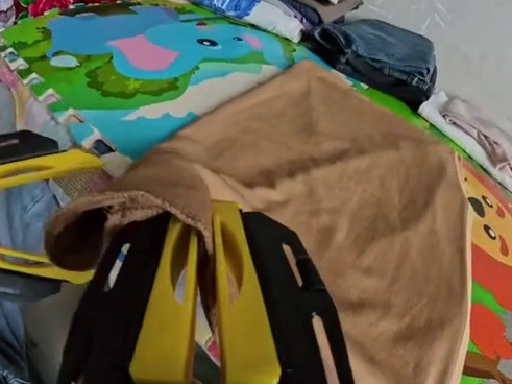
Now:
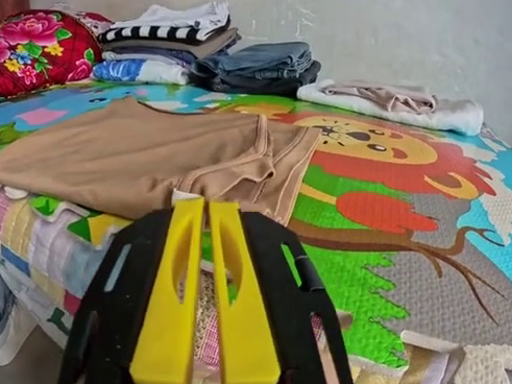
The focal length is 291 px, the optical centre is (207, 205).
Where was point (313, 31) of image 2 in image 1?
[441, 32]
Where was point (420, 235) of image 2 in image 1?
[503, 363]
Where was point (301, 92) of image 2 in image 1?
[424, 108]
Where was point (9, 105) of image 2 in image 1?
[94, 19]
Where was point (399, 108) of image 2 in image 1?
[506, 171]
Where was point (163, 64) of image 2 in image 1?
[280, 12]
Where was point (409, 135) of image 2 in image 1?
[508, 211]
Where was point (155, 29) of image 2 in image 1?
out of view
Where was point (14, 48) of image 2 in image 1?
out of view
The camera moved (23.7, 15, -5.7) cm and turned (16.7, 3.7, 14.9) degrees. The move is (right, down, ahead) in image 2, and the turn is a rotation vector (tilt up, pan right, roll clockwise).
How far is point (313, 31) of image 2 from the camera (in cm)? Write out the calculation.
In image 1: (441, 32)
Lens distortion: too large to triangulate
Estimated depth ≈ 117.2 cm
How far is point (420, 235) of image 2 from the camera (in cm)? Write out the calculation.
In image 1: (503, 363)
Lens distortion: too large to triangulate
Estimated depth ≈ 28.3 cm
